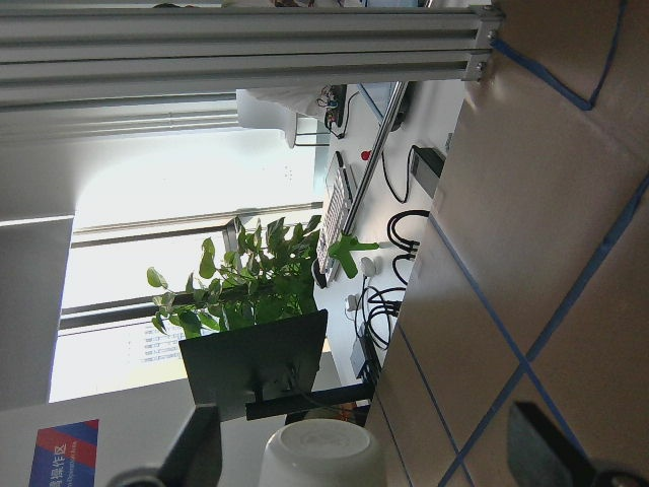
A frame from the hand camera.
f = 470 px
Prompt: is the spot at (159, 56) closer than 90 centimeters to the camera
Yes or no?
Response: Yes.

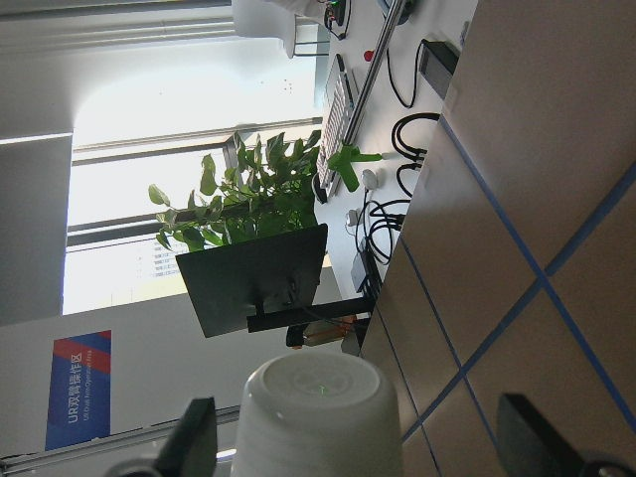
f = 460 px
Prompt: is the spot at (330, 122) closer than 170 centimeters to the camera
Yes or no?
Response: Yes.

